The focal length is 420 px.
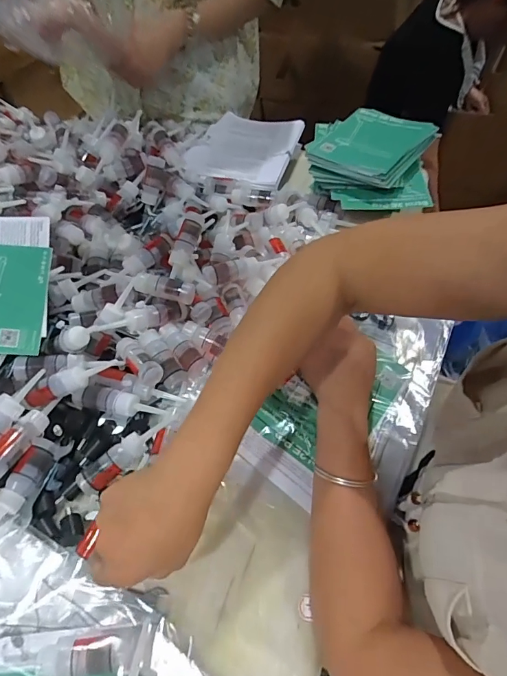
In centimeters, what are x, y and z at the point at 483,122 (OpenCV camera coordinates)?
(67.3, -63.0, 123.7)

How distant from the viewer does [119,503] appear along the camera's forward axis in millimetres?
326

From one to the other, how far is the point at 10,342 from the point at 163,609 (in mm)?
305

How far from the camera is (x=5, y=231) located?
0.481m

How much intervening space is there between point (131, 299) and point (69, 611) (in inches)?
12.66

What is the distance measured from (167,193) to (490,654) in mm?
667

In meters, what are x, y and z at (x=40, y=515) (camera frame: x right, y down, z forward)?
(-0.205, 0.171, 0.408)

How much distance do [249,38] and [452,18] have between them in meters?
0.698

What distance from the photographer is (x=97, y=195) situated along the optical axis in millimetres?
633

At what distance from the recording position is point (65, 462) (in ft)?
1.428

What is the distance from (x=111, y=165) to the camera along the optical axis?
2.148ft

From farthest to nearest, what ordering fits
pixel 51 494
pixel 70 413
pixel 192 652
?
pixel 70 413 → pixel 51 494 → pixel 192 652

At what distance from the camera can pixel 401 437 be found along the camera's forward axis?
0.473 metres

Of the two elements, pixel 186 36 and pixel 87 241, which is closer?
pixel 87 241

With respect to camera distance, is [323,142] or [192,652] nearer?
[192,652]

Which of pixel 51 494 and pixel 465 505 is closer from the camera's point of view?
pixel 465 505

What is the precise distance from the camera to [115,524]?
321 mm

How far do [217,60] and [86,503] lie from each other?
2.540ft

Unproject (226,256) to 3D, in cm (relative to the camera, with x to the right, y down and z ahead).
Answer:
(-3.6, -10.7, 55.8)

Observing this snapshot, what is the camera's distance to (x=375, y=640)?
12.11 inches

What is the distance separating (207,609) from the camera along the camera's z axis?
1.222 feet

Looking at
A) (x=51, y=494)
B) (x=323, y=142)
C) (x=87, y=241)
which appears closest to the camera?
(x=51, y=494)

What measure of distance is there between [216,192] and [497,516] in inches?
22.02
